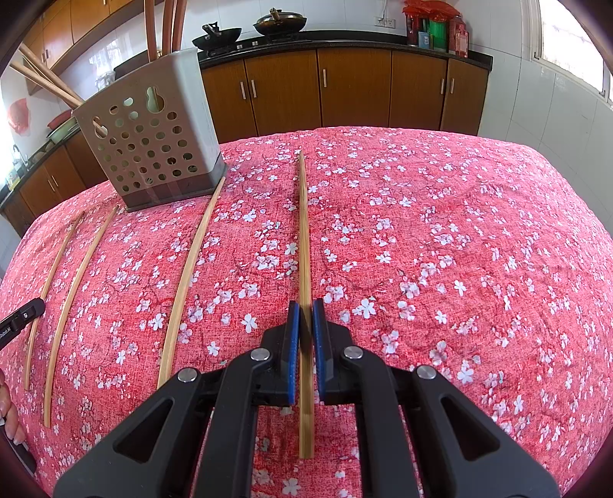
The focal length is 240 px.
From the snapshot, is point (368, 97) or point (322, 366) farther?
point (368, 97)

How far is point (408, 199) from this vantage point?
0.191 meters

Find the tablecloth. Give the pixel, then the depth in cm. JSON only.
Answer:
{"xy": [440, 249], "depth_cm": 15.1}

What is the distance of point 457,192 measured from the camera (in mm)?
195

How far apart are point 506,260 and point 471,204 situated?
7.0cm

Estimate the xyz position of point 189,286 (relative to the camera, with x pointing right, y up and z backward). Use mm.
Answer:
(-80, -26, -147)

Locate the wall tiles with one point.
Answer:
(111, 50)

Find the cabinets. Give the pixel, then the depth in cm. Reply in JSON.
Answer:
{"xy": [345, 88], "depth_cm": 108.7}

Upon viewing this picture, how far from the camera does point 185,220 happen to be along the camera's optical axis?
19.3cm

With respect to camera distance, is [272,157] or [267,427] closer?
[267,427]

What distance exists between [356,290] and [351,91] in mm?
1347

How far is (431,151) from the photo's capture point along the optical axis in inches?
9.95

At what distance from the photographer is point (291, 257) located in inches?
6.22

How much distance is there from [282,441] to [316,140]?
30.1cm

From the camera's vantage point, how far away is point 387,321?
0.121m

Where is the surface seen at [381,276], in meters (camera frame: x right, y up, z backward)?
(0.047, -0.017, -0.141)

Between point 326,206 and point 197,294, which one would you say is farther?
point 326,206

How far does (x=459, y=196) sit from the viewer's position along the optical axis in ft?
0.629

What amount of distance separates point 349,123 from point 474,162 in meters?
1.209

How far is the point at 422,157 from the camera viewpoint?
242 mm
